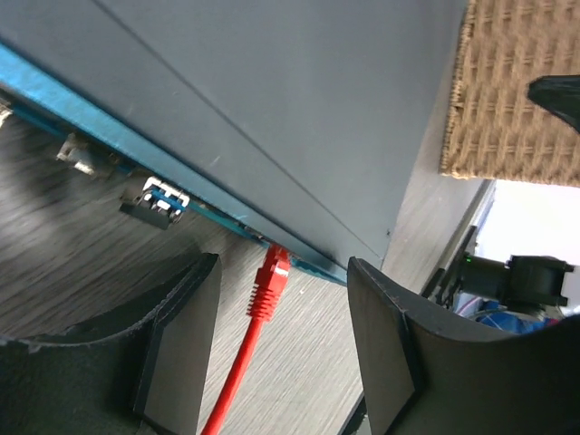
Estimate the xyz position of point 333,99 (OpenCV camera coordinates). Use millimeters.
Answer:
(15, -44, 130)

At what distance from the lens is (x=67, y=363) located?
1.86 inches

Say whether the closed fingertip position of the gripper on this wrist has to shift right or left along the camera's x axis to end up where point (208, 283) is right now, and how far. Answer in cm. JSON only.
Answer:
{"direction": "left", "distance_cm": 2.6}

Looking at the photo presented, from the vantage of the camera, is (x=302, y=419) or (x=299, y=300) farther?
(x=302, y=419)

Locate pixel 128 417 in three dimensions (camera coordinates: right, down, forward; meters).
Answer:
(-0.032, 0.039, 0.069)

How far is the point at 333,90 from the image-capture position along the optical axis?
0.426ft

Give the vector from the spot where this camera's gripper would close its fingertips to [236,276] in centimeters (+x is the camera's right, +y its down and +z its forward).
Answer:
(-2.3, 0.9, 2.0)

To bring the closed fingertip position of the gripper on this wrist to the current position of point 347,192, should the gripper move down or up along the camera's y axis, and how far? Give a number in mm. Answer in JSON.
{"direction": "up", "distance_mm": 30}

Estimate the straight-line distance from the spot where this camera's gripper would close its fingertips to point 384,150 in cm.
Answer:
7.5

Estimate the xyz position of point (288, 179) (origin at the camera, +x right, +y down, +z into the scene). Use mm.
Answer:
(-1, -13, 117)

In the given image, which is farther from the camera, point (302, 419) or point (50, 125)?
point (302, 419)

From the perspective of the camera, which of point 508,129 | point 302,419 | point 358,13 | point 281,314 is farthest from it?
point 508,129

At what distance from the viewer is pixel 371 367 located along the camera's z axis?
110 mm

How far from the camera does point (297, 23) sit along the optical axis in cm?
10.8

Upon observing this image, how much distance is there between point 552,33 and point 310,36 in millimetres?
342

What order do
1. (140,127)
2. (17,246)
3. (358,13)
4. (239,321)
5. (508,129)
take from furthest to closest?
1. (508,129)
2. (239,321)
3. (358,13)
4. (17,246)
5. (140,127)

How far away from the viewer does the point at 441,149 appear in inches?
15.81

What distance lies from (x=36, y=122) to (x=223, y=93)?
49 millimetres

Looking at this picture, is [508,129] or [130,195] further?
[508,129]

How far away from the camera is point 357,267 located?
0.428ft

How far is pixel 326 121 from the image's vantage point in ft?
0.426

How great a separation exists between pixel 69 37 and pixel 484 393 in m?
0.089

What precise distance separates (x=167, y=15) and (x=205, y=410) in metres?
0.165

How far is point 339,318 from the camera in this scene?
269mm

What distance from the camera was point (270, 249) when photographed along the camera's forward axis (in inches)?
6.33

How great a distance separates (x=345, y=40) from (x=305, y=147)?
4.4 cm

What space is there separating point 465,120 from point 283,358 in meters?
0.326
